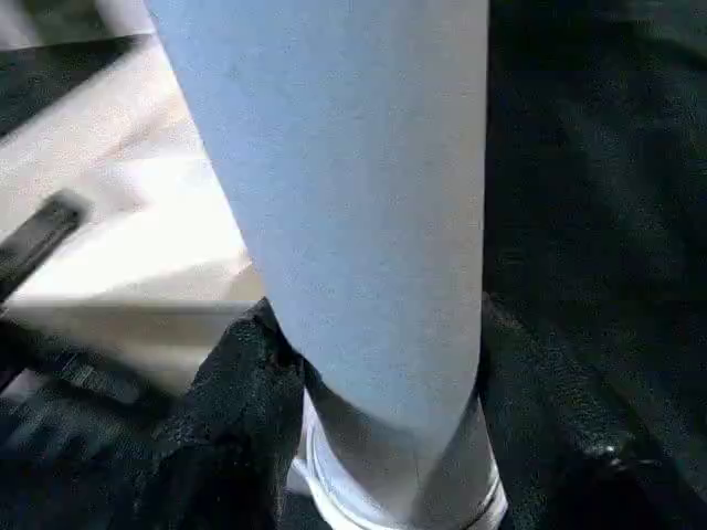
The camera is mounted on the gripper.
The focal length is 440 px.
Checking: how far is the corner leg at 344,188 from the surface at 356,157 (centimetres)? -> 0.5cm.
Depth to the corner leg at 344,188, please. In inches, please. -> 2.4in.
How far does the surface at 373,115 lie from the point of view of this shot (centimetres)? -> 5.5cm.
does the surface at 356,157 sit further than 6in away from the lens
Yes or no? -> No.
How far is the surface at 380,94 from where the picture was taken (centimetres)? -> 5.3cm.
